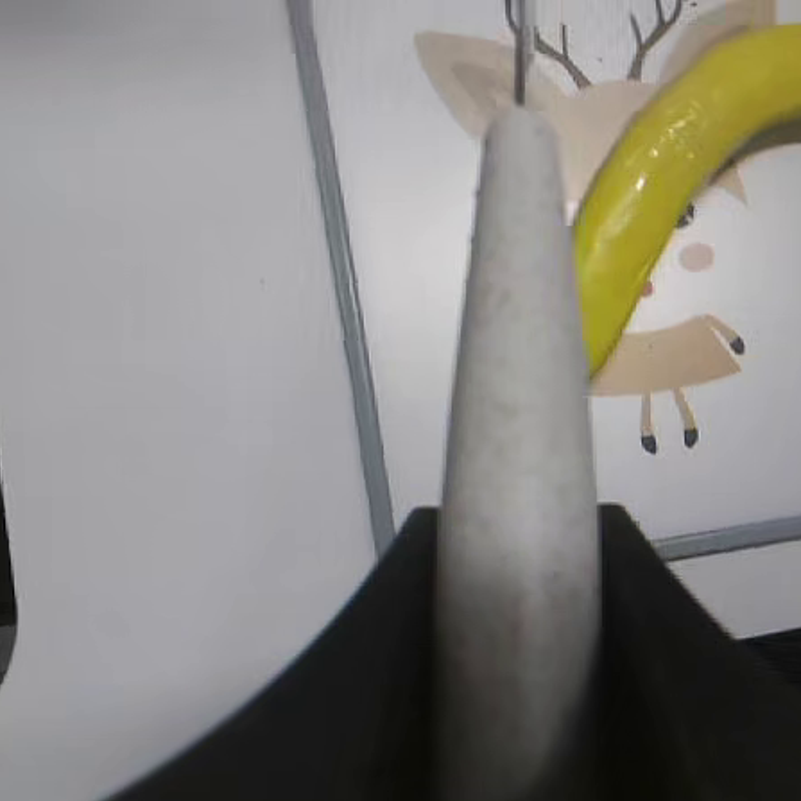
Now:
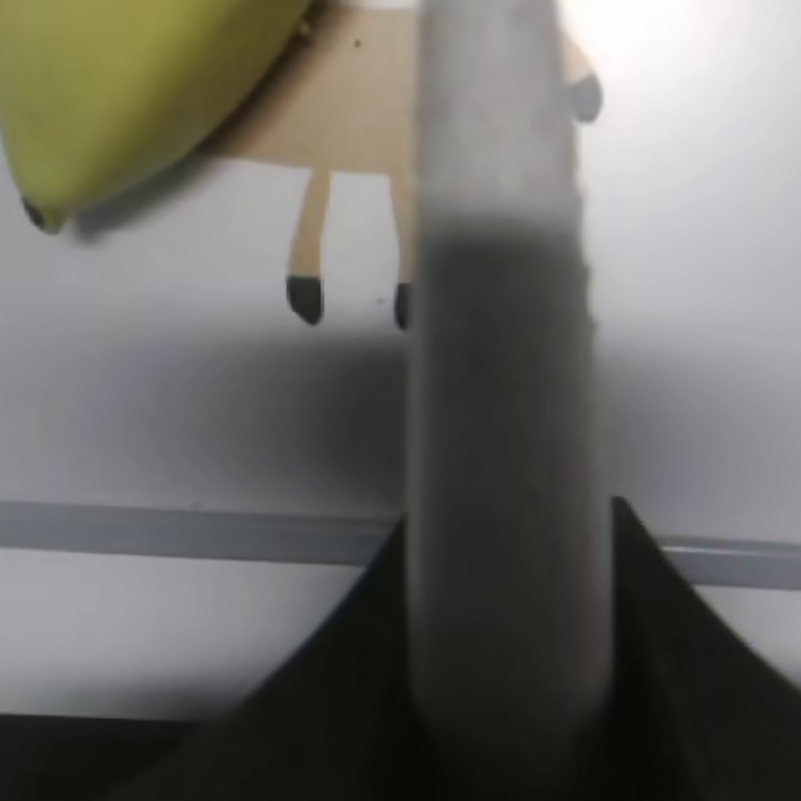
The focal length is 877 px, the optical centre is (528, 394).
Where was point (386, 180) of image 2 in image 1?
[671, 391]
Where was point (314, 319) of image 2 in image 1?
[654, 452]
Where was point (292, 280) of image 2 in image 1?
[643, 437]
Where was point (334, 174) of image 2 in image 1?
[651, 393]
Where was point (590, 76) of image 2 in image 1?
[737, 337]
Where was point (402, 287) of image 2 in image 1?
[686, 431]
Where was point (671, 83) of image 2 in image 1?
[769, 335]
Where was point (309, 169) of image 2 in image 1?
[641, 393]
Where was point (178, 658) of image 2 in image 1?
hidden
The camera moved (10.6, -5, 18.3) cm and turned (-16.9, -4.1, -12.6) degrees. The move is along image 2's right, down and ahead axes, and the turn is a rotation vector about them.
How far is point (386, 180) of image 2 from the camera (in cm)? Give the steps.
Match in image 1: (671, 391)
Lens distortion: small
Without the rotation = (671, 391) rotated by (16.9, 4.1, 12.6) degrees = (770, 166)
Shift in x = 770 − 386 = 384 px
Pixels from centre = 770 − 528 = 242 px
Depth = (focal length × move right − pixels from centre × move ahead) ÷ shift = (877 × 10.6 − 242 × 18.3) ÷ 384 = (9296.2 − 4428.6) ÷ 384 = 4867.6 ÷ 384 = 12.7 cm
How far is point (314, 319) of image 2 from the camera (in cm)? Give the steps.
Match in image 1: (654, 452)
Lens distortion: small
Without the rotation = (654, 452) rotated by (16.9, 4.1, 12.6) degrees = (735, 225)
Shift in x = 735 − 314 = 421 px
Pixels from centre = 735 − 528 = 207 px
Depth = (focal length × move right − pixels from centre × move ahead) ÷ shift = (877 × 10.6 − 207 × 18.3) ÷ 421 = (9296.2 − 3788.1) ÷ 421 = 5508.1 ÷ 421 = 13.1 cm
